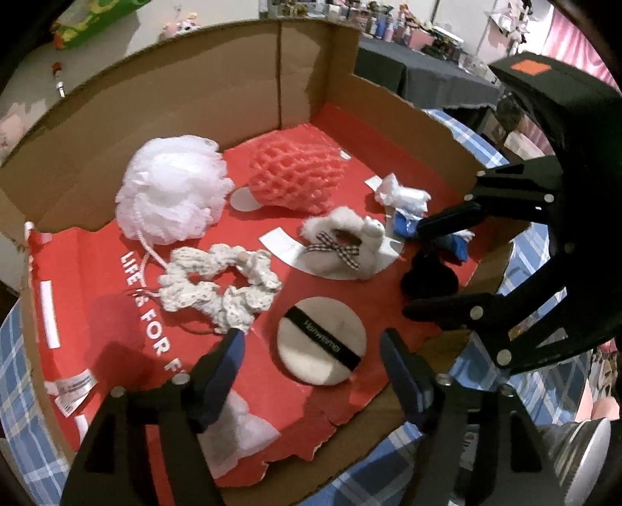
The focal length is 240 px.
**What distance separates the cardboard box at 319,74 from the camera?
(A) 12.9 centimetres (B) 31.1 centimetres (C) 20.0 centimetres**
(C) 20.0 centimetres

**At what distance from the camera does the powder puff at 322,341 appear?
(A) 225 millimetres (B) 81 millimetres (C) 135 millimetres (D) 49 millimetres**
(C) 135 millimetres

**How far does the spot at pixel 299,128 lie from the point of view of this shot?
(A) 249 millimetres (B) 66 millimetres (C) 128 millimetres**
(A) 249 millimetres

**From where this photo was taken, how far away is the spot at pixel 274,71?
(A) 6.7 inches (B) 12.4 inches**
(A) 6.7 inches

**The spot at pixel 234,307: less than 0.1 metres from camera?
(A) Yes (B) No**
(B) No

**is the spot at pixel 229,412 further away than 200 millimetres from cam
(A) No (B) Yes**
(A) No

